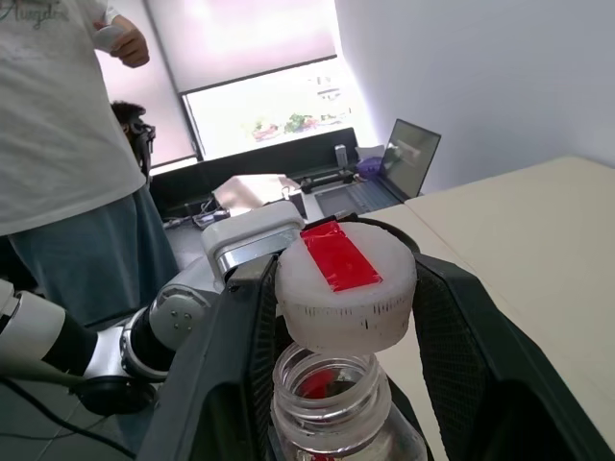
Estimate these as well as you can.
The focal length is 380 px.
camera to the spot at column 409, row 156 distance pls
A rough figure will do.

Around 43 inches.

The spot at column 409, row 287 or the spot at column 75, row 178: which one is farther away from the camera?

The spot at column 75, row 178 is the farther one.

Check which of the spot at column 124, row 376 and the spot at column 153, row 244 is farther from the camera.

The spot at column 153, row 244 is farther.

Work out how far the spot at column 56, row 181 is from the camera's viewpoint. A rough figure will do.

Its depth is about 34 inches.

